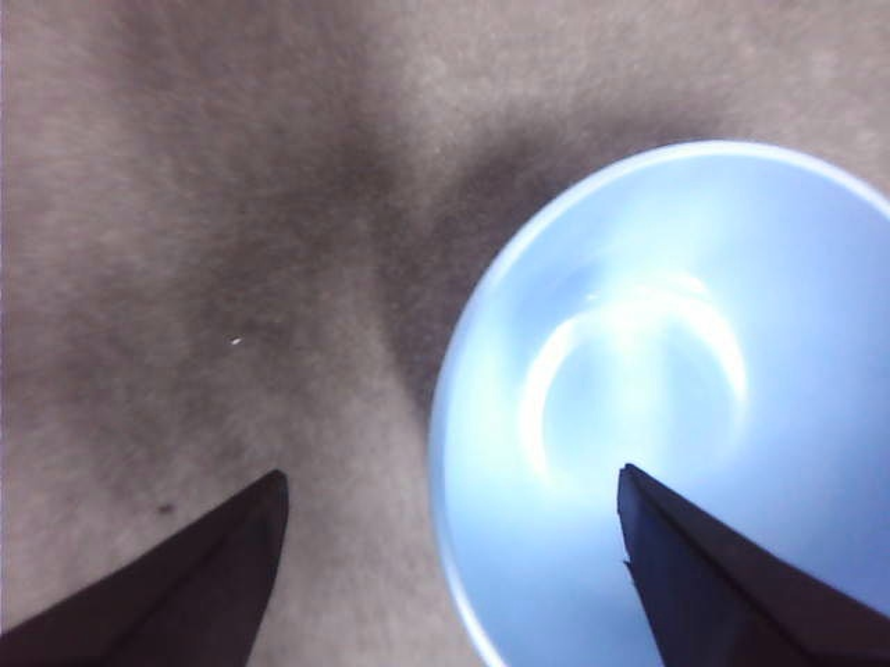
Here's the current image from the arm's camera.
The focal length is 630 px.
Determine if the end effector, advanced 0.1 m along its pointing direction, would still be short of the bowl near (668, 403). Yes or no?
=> No
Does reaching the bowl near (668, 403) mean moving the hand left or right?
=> I'd say right.
